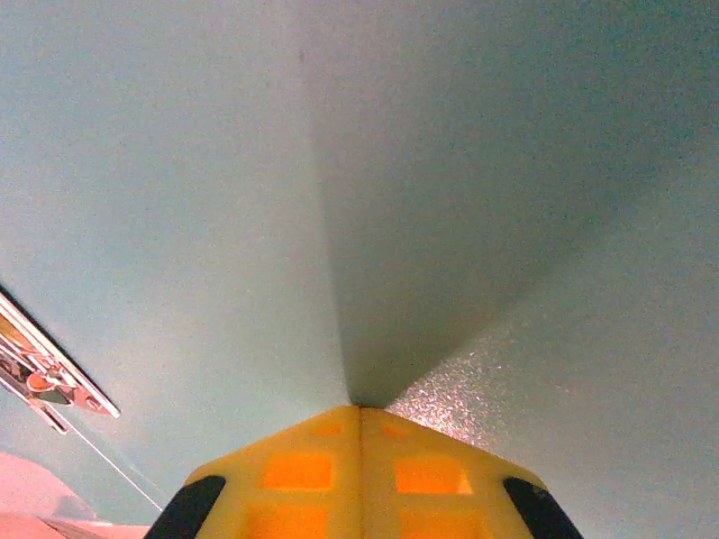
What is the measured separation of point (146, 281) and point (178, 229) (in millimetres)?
22

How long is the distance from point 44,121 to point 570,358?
0.090 metres

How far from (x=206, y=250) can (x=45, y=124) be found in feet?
0.109

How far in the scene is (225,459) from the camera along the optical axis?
6.8 centimetres

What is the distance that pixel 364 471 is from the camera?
6.5 cm

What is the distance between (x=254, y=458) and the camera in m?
0.068

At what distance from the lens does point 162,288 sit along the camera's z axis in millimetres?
92

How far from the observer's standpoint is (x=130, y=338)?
11.3cm

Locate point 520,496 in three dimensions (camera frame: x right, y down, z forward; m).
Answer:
(0.022, 0.030, 0.058)

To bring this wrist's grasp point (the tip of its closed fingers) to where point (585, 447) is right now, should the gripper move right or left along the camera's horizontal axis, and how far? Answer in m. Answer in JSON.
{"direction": "right", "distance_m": 0.036}

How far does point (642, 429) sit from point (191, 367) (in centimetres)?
9.5

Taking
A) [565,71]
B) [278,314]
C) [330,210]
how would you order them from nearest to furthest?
[565,71], [330,210], [278,314]

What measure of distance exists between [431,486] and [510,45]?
6.5 cm

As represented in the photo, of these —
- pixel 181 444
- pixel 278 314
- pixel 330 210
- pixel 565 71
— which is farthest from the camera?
pixel 181 444

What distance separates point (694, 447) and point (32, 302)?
0.504ft

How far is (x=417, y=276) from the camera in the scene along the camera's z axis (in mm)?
62

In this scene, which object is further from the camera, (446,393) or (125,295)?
(125,295)

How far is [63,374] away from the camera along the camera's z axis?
0.147 metres

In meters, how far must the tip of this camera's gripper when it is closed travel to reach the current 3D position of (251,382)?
0.028

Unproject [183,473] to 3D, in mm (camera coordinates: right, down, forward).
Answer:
(-69, 81, 174)

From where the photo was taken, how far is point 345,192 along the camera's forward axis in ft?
0.189

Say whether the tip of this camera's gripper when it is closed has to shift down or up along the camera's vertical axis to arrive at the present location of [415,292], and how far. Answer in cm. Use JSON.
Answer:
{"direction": "up", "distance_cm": 3.0}

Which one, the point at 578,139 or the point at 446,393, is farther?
the point at 446,393

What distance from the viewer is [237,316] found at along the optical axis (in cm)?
8.7

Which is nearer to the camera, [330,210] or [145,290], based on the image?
[330,210]

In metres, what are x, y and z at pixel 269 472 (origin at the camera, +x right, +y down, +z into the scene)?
(-0.014, 0.031, 0.068)

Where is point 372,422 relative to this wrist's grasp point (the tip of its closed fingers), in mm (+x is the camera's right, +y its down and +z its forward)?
(1, -5, -13)
